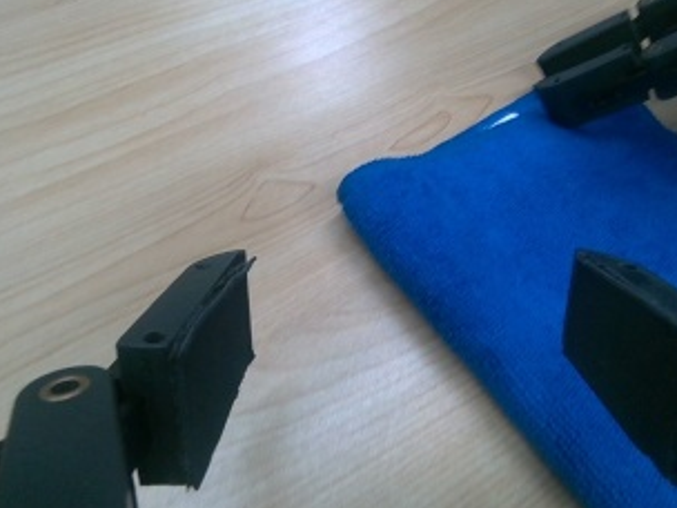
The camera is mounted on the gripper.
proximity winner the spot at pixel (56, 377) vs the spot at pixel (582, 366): the spot at pixel (56, 377)
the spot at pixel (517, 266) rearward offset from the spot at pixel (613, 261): 0.078 metres
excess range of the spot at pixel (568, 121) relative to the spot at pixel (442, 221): 0.029 metres
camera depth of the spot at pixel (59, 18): 0.234 metres
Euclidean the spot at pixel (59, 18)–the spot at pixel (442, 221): 0.207 metres
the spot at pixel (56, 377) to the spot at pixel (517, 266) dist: 0.144 metres
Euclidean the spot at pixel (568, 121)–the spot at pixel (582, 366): 0.142 metres
